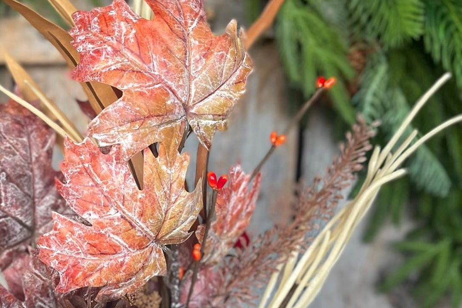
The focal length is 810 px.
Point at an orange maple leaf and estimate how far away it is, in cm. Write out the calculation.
Location: (159, 69)
Opposite edges: (72, 39), (240, 95)
Size in the image = sqrt((240 - 72)^2 + (95 - 39)^2) = 177 px
True size ≈ 6.6 cm
Depth = focal length * true size / size in the image = 810 * 6.6 / 177 = 30.2 cm
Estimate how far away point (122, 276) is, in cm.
31.3
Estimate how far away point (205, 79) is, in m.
0.307
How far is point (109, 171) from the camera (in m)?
0.304
